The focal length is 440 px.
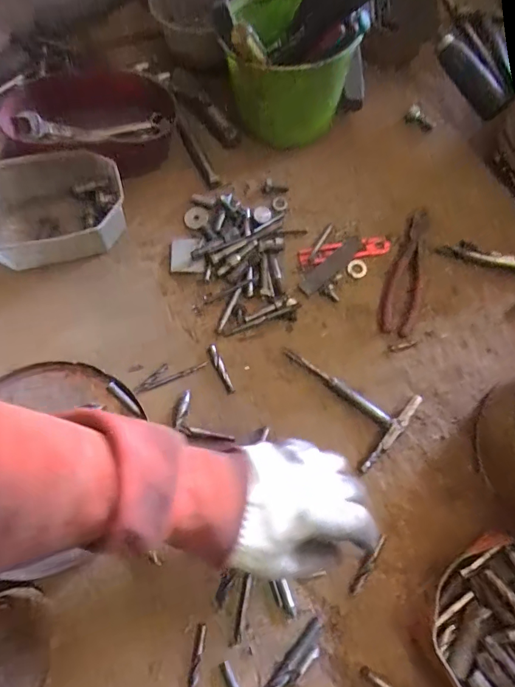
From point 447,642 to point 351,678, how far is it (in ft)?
0.299

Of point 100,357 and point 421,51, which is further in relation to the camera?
point 421,51

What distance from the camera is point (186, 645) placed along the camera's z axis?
0.396 metres

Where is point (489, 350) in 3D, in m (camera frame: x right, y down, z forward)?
(0.261, 0.007, 0.498)

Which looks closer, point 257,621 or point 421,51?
point 257,621

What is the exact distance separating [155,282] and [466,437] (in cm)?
38.8

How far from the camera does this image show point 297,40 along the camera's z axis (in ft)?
1.651

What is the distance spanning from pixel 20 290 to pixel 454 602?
54.4 centimetres

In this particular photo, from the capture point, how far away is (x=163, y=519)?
0.926 feet

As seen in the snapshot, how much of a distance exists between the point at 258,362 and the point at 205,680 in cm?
29.7

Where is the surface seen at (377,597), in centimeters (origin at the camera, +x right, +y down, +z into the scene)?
(11.5, 24.5, 43.0)

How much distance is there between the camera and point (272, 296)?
511 mm

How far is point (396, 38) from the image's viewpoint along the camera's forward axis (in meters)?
0.588

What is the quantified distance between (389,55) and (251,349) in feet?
1.465

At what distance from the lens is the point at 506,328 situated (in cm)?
50.7

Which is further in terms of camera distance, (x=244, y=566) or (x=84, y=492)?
(x=244, y=566)

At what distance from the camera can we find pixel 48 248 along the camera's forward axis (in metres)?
0.486

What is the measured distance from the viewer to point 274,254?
525 mm

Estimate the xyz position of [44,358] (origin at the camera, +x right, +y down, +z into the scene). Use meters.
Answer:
(-0.228, 0.015, 0.469)

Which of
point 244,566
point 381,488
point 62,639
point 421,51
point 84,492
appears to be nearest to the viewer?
point 84,492

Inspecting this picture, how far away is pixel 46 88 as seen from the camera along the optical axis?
23.27 inches

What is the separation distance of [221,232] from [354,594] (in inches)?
16.34

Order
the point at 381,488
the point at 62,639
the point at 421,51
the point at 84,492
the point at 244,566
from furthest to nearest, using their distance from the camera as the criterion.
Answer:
the point at 421,51 > the point at 381,488 > the point at 62,639 > the point at 244,566 > the point at 84,492
